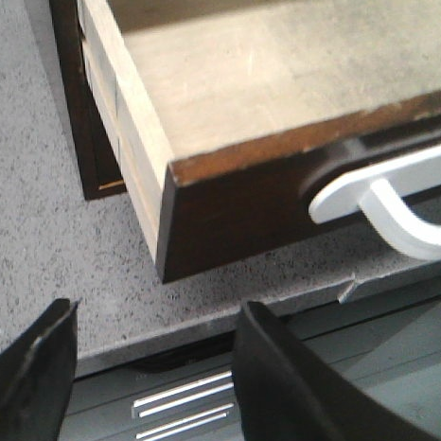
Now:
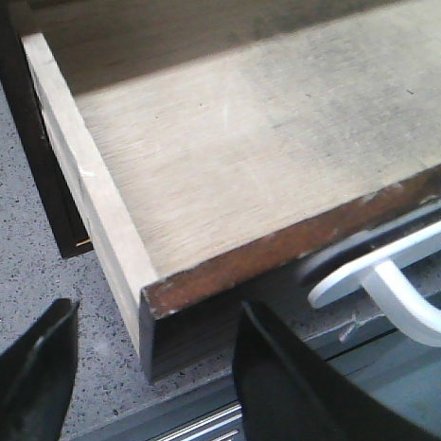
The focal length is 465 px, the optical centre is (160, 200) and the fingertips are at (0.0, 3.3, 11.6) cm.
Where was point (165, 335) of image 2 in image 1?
[183, 216]
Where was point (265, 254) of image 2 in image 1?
[275, 146]
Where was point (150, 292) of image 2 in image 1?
[175, 166]
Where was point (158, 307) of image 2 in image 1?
[181, 176]
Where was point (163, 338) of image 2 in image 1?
[181, 218]
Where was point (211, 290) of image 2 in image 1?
[226, 168]
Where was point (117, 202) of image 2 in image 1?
[149, 109]
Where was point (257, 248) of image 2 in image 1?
[269, 142]
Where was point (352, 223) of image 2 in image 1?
[352, 129]
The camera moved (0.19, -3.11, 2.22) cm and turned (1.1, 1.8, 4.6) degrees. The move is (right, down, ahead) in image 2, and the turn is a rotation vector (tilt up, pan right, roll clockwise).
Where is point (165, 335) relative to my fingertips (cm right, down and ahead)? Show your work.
In image 1: (183, 216)
Lens distortion: small
With the camera's turn undone = (183, 216) rotated by (-1.1, -1.8, -4.6) degrees = (170, 224)
Shift in y = 224 - 335 = -111 px
Pixels from centre = 224 - 200 = 24 px
Depth = (focal length × move down - pixels from centre × move ahead) / shift = (465 × (-3.11) - 24 × 2.22) / (-111) = (-1446.15 - 53.28) / (-111) = -1499.43 / (-111) = 13.5 cm
Right of the camera = (x - centre x) × depth / focal length = (165 - 160) × 13.5 / 465 = 0.1 cm
Down from the camera = (y - centre y) × depth / focal length = (335 - 200) × 13.5 / 465 = 3.9 cm
Offset = (right, down, depth) - fingertips = (0.1, 3.9, 13.5) - (0.0, 3.3, 11.6) = (0.1, 0.6, 1.9) cm
Between the fingers? no
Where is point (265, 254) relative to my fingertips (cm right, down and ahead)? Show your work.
In image 1: (275, 146)
Lens distortion: small
With the camera's turn undone = (275, 146) rotated by (-1.1, -1.8, -4.6) degrees = (255, 147)
Shift in y = 147 - 254 = -107 px
Pixels from centre = 147 - 200 = -53 px
Depth = (focal length × move down - pixels from centre × move ahead) / shift = (465 × (-3.11) - (-53) × 2.22) / (-107) = (-1446.15 - (-117.66)) / (-107) = -1328.49 / (-107) = 12.4 cm
Right of the camera = (x - centre x) × depth / focal length = (265 - 160) × 12.4 / 465 = 2.8 cm
Down from the camera = (y - centre y) × depth / focal length = (254 - 200) × 12.4 / 465 = 1.4 cm
Offset = (right, down, depth) - fingertips = (2.8, 1.4, 12.4) - (0.0, 3.3, 11.6) = (2.8, -1.9, 0.8) cm
Between the fingers? maybe
